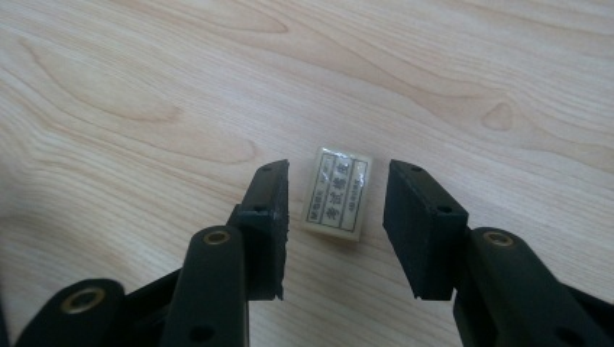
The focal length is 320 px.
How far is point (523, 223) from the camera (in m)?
0.123
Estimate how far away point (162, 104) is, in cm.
14.5
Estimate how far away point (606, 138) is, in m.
0.131
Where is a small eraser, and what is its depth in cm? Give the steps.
Location: (335, 197)
Edges: (328, 234), (345, 151)
Apparent size = sqrt((345 - 328)^2 + (234 - 151)^2) = 85 px
True size ≈ 3.2 cm
Depth = focal length * true size / apparent size = 320 * 3.2 / 85 = 12.0 cm
